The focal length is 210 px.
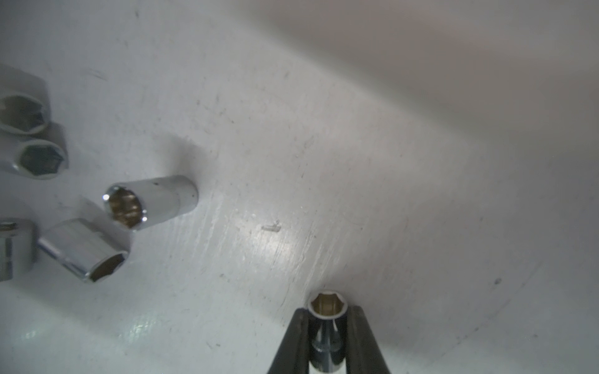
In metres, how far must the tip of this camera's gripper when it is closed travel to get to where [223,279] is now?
0.05

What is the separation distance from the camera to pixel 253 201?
0.09 meters

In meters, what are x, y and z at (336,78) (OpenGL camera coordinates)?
(0.010, 0.040, -0.078)

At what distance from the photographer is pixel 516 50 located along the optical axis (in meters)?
0.07

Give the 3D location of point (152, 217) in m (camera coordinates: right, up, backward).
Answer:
(-0.058, -0.008, -0.077)

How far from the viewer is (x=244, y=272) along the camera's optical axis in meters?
0.10

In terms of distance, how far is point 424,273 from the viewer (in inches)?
3.42

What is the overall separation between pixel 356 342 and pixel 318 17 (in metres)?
0.11

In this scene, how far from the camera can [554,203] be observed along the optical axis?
7.7cm

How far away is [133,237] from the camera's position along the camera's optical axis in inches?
4.00

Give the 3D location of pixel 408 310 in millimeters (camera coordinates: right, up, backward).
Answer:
(43, -47, -91)

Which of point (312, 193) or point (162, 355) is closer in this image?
point (312, 193)

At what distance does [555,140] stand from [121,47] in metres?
0.17

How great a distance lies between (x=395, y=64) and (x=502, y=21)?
34mm

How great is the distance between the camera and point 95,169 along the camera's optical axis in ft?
0.32

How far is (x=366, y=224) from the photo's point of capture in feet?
0.28

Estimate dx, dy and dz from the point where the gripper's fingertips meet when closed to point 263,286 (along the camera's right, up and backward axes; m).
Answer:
(-0.026, 0.010, -0.003)

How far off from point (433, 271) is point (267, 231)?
0.234 ft

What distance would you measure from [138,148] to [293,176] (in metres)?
0.07

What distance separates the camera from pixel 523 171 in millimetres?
77

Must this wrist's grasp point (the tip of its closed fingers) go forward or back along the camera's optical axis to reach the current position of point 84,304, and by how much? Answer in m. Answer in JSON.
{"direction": "forward", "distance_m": 0.019}

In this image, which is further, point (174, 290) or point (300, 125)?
point (174, 290)

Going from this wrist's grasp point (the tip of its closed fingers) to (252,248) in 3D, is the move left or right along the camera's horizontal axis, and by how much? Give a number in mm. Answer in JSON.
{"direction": "left", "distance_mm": 31}

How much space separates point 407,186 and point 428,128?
0.02 metres
